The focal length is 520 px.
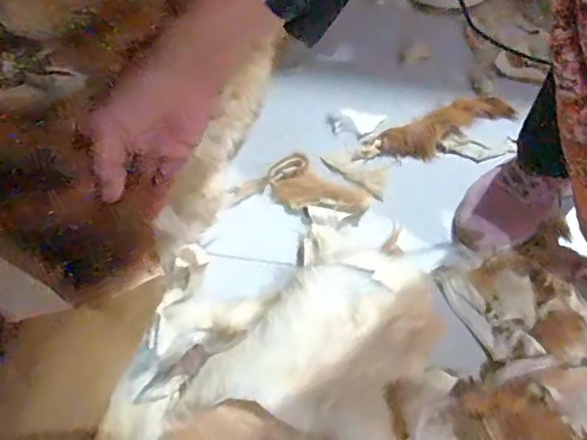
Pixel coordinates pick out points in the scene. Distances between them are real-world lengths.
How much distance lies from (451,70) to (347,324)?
501 mm

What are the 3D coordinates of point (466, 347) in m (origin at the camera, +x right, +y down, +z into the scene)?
(0.184, 0.133, 0.546)

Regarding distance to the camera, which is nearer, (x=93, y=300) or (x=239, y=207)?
(x=93, y=300)

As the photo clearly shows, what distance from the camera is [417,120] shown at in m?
0.74

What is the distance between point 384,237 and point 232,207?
18.8 centimetres

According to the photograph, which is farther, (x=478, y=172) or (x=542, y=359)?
(x=478, y=172)

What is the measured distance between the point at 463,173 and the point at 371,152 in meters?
0.13

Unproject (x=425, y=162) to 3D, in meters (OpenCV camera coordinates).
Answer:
(0.185, -0.079, 0.703)

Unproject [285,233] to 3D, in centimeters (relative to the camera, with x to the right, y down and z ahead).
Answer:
(-0.3, 1.4, 64.4)

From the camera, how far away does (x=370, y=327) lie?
1.639ft

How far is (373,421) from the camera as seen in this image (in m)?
0.42

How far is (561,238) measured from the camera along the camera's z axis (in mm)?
600

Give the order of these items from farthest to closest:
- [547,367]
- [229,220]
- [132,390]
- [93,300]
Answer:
1. [229,220]
2. [547,367]
3. [132,390]
4. [93,300]

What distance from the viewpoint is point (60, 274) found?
1.220ft

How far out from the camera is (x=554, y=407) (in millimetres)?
464

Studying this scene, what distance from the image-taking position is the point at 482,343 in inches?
21.40

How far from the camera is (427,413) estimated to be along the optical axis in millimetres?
404

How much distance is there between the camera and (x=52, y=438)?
0.41 metres

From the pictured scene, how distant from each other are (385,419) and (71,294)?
24.2 centimetres

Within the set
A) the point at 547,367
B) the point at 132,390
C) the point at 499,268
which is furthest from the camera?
the point at 499,268

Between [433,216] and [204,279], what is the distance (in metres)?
0.28

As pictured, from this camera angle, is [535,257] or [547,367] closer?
[547,367]

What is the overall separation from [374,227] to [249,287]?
159 mm
